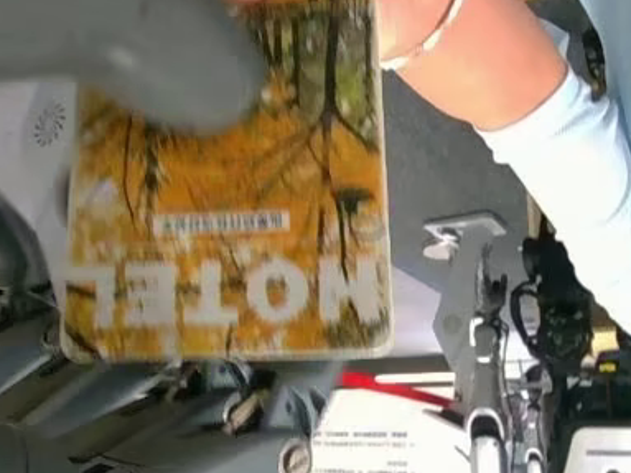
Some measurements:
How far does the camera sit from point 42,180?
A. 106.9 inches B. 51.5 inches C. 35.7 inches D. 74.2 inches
B.
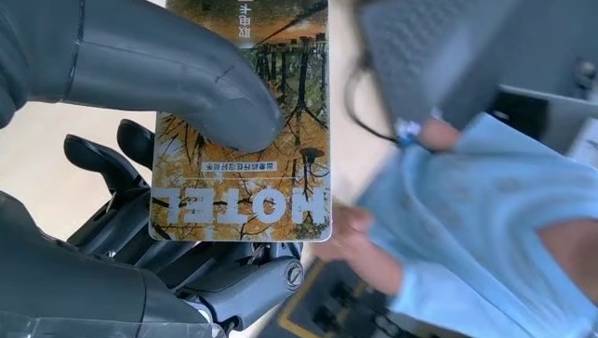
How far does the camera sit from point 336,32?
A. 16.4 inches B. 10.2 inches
A.
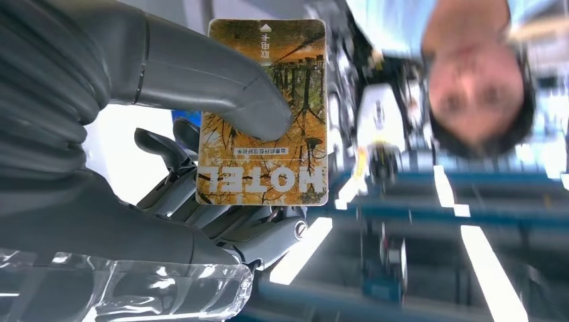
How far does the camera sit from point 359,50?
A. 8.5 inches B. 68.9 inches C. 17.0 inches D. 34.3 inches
B.
